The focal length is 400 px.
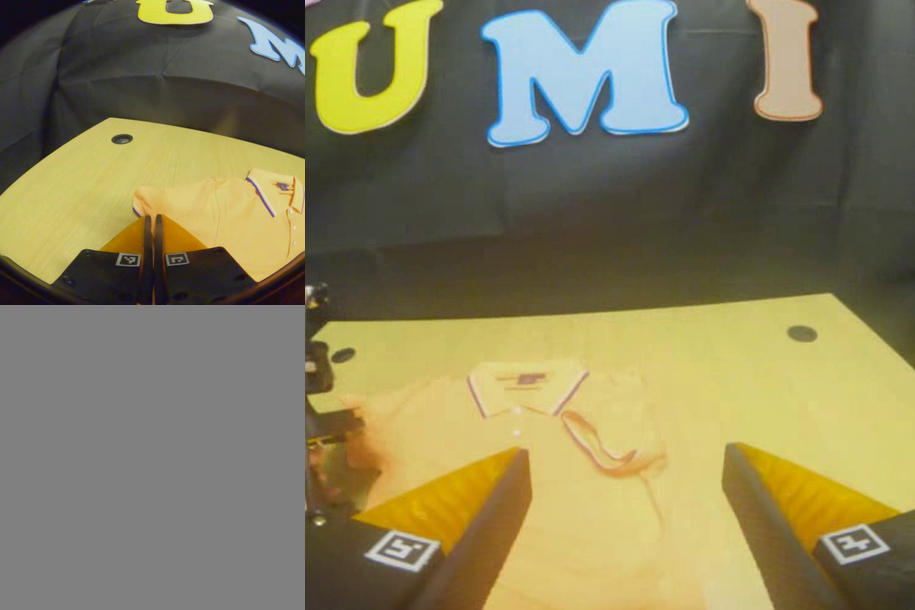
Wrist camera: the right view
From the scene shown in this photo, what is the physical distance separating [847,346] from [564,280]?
1.679 feet

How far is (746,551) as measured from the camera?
278 mm

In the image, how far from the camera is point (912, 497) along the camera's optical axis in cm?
27.7

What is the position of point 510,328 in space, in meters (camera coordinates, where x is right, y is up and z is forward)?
(-0.180, -0.049, 0.695)

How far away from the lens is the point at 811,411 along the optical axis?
0.438 meters

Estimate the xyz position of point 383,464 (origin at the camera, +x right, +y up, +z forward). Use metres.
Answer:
(-0.272, -0.222, 0.379)

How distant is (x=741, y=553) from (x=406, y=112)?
0.874 metres

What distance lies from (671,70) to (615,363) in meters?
0.550

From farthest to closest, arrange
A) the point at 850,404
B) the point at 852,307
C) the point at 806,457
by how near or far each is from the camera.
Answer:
the point at 852,307 → the point at 850,404 → the point at 806,457

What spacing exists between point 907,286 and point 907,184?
24.5cm

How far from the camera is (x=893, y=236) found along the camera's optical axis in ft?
2.035

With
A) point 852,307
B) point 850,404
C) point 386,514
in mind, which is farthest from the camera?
point 852,307

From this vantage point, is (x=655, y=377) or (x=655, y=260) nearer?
(x=655, y=377)

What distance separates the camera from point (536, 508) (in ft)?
1.125

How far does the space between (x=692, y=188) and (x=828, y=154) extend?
0.913 feet

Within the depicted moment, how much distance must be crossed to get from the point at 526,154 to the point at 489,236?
7.07 inches

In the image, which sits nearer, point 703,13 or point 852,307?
point 703,13

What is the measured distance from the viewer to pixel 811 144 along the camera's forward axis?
0.587 metres

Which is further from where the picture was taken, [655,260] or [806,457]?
[655,260]

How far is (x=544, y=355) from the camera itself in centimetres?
60.9

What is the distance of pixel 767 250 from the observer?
0.692 metres

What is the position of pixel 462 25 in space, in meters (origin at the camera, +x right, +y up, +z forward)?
(-0.278, 0.572, 0.501)

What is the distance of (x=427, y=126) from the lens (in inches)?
23.11
